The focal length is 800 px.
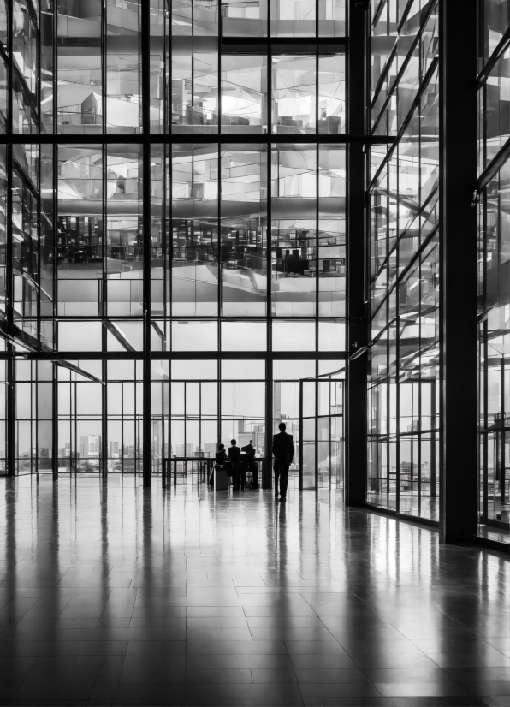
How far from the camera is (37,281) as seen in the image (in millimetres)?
23766

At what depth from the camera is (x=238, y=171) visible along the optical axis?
77.3ft

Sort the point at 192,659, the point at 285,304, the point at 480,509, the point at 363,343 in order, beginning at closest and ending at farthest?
the point at 192,659
the point at 480,509
the point at 363,343
the point at 285,304

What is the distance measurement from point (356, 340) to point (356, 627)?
13323 mm

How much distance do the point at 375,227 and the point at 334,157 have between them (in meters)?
5.20

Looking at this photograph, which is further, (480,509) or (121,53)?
(121,53)

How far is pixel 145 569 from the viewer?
8430 millimetres

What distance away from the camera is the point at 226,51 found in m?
23.8

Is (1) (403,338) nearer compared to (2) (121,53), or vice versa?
(1) (403,338)

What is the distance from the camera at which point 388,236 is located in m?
16.9

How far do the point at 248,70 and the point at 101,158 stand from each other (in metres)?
5.09

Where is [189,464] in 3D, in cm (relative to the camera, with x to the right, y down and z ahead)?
(-237, 401, 2903)

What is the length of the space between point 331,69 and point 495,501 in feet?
55.0

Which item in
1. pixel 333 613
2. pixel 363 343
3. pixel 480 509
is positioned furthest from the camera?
pixel 363 343

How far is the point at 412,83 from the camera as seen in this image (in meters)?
14.9

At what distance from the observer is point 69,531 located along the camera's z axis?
1200 centimetres

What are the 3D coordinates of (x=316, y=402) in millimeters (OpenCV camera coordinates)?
(1843, 1483, 24188)

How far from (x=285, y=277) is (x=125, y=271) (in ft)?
15.6

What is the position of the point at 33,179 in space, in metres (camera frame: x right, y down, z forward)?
(-6.65, -5.24, 24.14)

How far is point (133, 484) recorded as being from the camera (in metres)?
24.7

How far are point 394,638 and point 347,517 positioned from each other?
31.1 feet

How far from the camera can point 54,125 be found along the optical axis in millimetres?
24031
